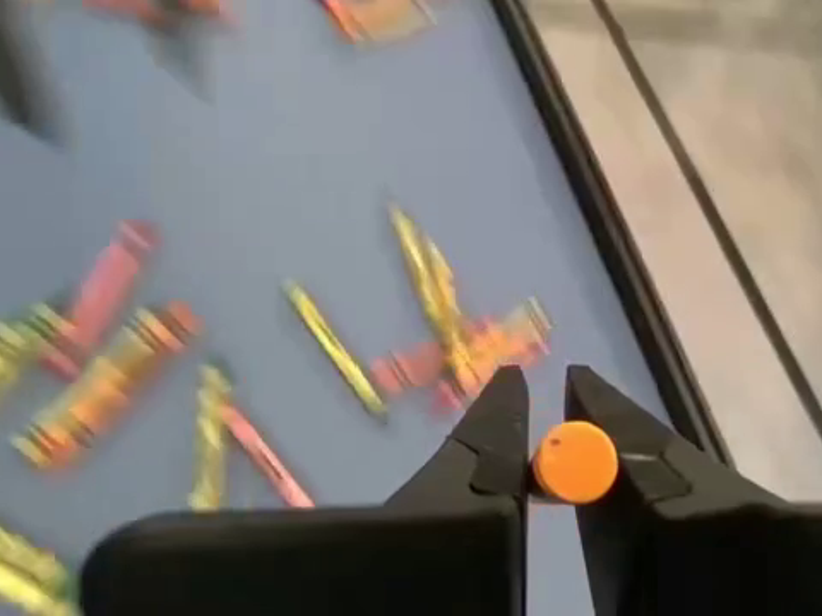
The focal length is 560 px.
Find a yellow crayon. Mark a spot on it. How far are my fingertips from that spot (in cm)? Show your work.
Where the fingertips would meet: at (547, 402), depth ≈ 10.9 cm
Yellow crayon: at (312, 317), depth ≈ 30.8 cm
Forward = object depth - fingertip depth = 30.8 - 10.9 = 19.9 cm
Right of the fingertips ≈ -11.0 cm
Down from the fingertips ≈ -1.3 cm
Straight-line distance = sqrt(forward^2 + right^2 + down^2) = sqrt(19.9^2 + (-11.0)^2 + (-1.3)^2) = 22.8 cm
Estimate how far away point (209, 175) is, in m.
0.325
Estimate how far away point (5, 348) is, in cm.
24.9
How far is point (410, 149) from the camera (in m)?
0.387
